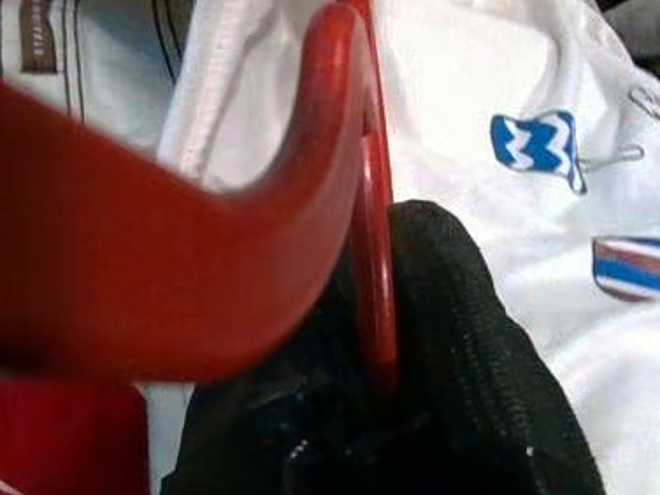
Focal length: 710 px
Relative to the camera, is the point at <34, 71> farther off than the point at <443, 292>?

Yes.

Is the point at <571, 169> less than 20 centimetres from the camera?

No.

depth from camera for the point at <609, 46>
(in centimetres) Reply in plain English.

The depth is 39.0 centimetres.

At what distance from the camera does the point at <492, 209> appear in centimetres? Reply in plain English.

It's about 26.5 centimetres away.

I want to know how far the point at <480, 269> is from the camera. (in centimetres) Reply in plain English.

Close to 7.6 centimetres.

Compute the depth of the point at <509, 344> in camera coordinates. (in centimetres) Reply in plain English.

6.7 centimetres, roughly.

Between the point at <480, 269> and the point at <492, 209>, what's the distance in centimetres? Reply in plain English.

19.4 centimetres or so.

